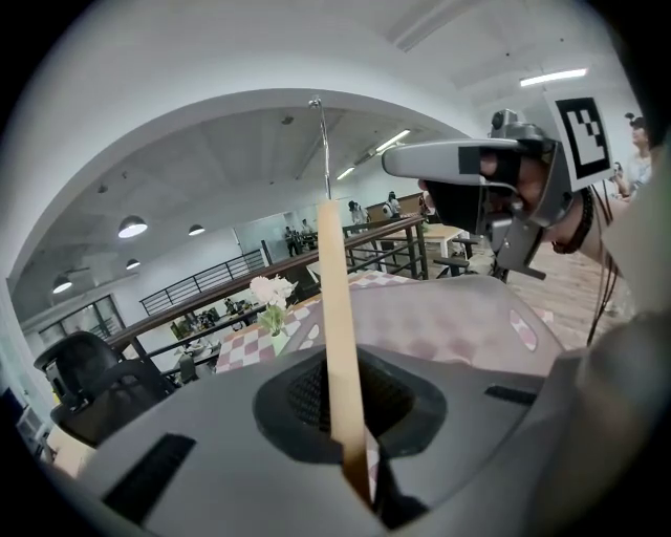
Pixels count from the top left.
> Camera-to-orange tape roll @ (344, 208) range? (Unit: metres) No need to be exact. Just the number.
orange tape roll not found
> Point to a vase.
(279, 339)
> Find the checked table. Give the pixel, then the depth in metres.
(243, 349), 0.6 m
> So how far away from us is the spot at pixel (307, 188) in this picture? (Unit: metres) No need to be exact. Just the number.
6.0
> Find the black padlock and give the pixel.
not in view
